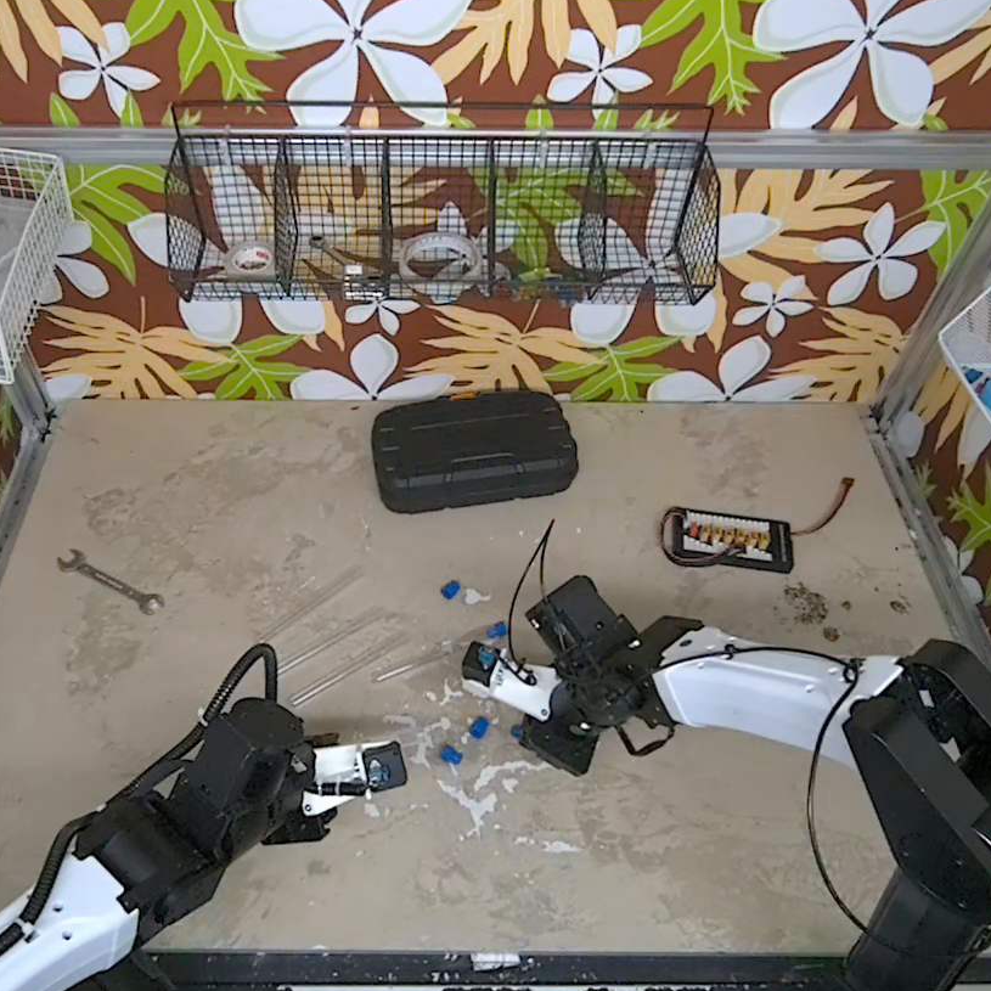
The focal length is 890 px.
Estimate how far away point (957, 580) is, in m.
1.12
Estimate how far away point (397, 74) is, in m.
0.90
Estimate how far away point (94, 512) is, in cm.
112.1
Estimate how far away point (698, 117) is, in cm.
92.2
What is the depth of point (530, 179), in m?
0.96
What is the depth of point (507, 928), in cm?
82.0
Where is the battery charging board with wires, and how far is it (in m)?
(692, 534), 1.079 m
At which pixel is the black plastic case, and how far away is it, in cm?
(459, 449), 110.2 cm
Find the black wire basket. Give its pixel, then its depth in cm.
(331, 203), 101.8 cm
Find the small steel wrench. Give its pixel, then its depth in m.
(75, 561), 1.076 m
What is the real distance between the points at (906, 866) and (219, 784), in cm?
42.8
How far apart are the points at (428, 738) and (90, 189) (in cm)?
71.7
